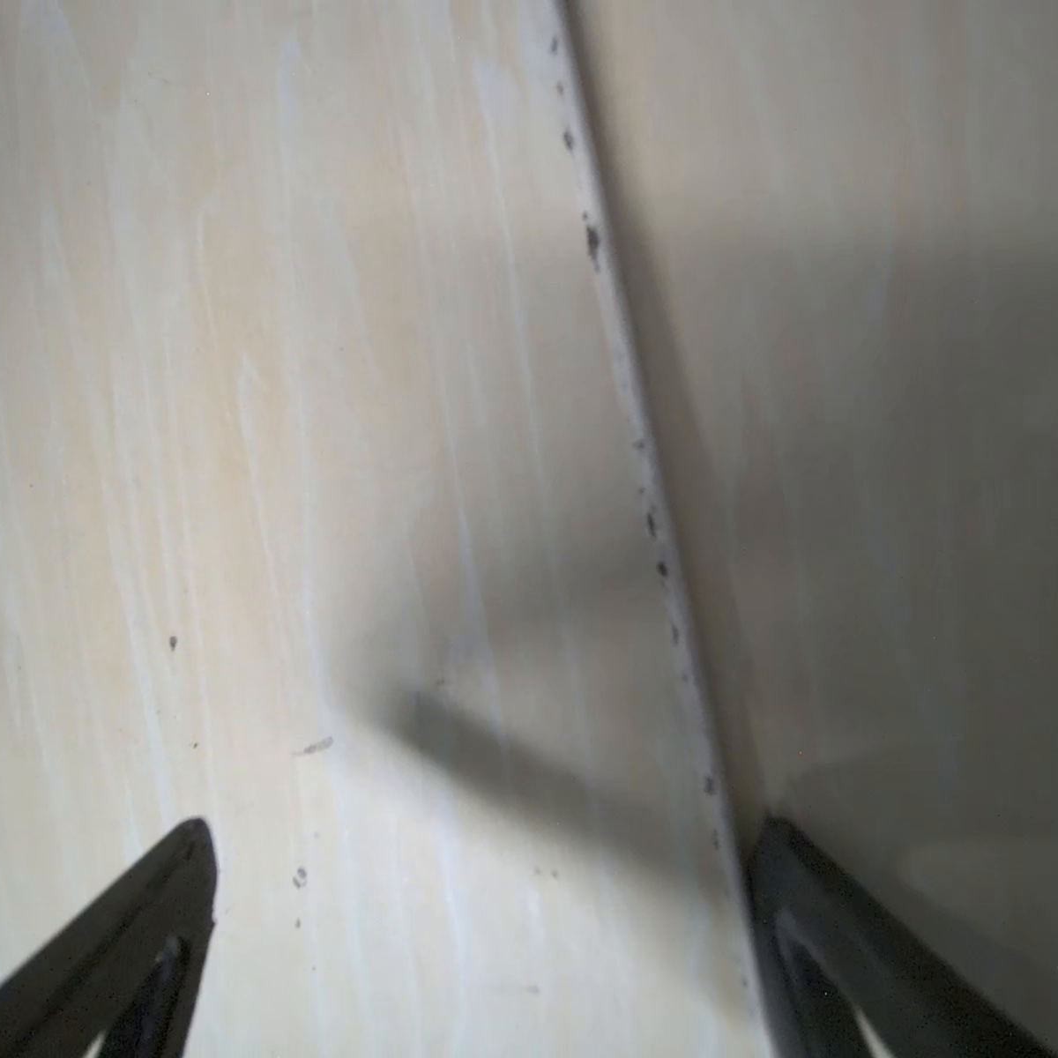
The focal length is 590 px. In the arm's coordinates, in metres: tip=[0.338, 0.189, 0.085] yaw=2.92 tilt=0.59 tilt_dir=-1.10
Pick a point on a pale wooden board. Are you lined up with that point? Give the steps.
Pale wooden board: at (212, 435)
Where the gripper would land: (524, 814)
Gap right in the image ~ -0.072 m
Gap up in the image ~ 0.067 m
Image right, in the arm's axes = (cos(yaw), sin(yaw)) = (cos(2.92), sin(2.92)) = (-0.976, 0.220)
Image up, in the arm's axes = (-sin(yaw), cos(yaw)) = (-0.220, -0.976)
Move = gap right * image right + gap up * image up = -0.072 * (-0.976, 0.220) + 0.067 * (-0.220, -0.976) = (0.056, -0.081) m
Target = tip + move = (0.338, 0.189) + (0.056, -0.081) = (0.394, 0.108) m
Length of the move = sqrt(0.056**2 + (-0.081)**2) = 0.098 m
Lined up (within 0.02 m)? 0.098 >= 0.02, so no
